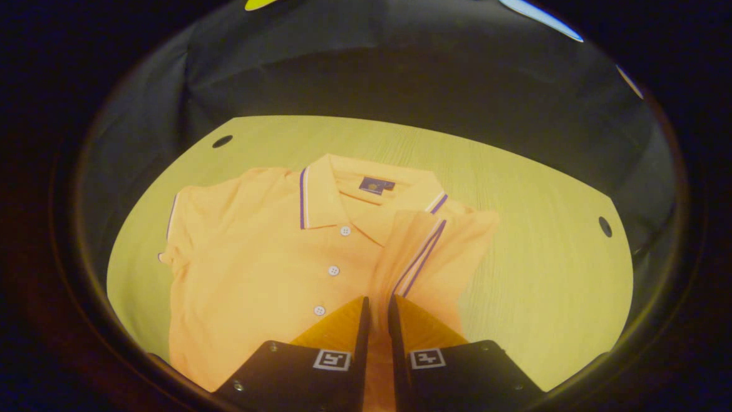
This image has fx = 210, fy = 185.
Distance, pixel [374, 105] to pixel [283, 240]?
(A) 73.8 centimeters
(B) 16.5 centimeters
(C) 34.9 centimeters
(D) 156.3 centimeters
C
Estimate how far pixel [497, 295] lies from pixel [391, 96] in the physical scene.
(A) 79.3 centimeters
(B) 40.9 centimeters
B
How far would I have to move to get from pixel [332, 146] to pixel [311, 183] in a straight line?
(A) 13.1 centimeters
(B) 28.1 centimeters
A
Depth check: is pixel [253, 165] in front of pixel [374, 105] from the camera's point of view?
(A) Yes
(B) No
A
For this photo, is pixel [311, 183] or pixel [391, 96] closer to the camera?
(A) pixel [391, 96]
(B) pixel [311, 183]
B
